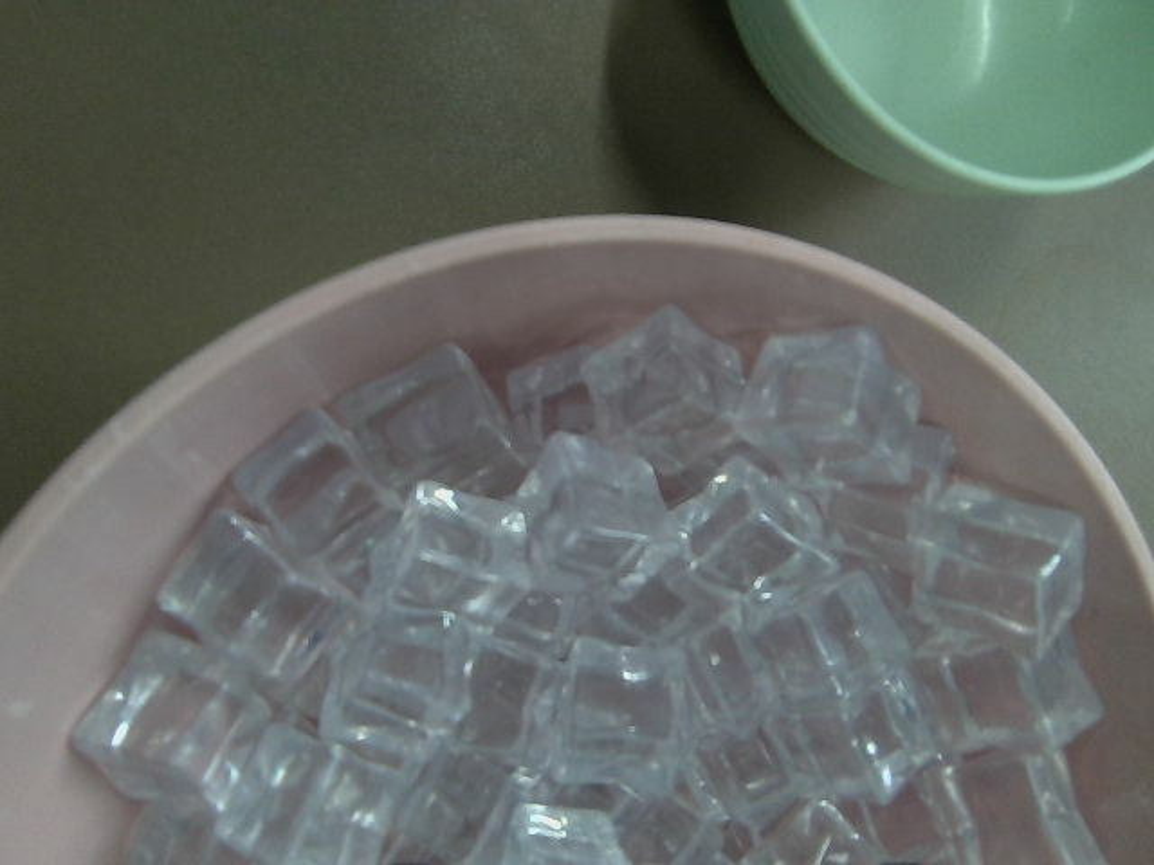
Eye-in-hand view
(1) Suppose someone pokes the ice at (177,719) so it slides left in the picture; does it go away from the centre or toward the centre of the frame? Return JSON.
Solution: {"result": "away from the centre"}
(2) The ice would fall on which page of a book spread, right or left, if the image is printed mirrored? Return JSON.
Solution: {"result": "right"}
